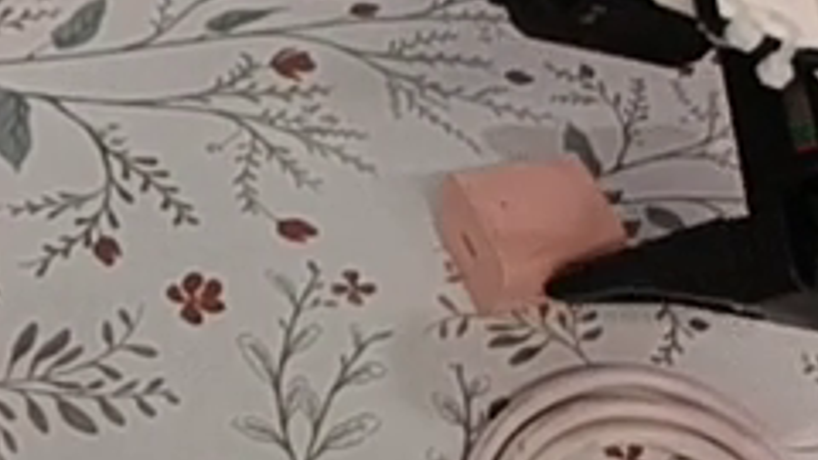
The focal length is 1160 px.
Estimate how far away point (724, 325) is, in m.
0.353
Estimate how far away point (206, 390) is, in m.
0.311
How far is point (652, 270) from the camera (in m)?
0.288
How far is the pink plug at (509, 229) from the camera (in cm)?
34.7
